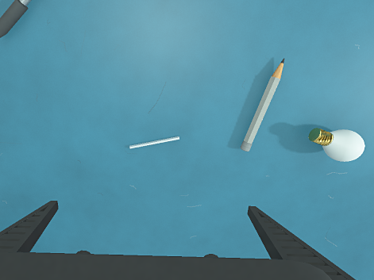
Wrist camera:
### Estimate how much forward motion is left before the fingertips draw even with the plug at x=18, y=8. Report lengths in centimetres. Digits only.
11

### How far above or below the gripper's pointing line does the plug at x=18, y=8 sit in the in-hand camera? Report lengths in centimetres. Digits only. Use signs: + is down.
-11

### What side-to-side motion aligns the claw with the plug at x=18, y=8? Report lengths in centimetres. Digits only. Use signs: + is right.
-11

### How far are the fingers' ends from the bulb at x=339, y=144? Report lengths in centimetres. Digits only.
19

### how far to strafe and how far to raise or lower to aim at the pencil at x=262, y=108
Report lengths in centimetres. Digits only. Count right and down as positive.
(+10, -3)

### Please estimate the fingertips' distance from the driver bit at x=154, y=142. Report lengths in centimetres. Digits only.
12

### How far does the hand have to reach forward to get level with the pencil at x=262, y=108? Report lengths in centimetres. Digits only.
11

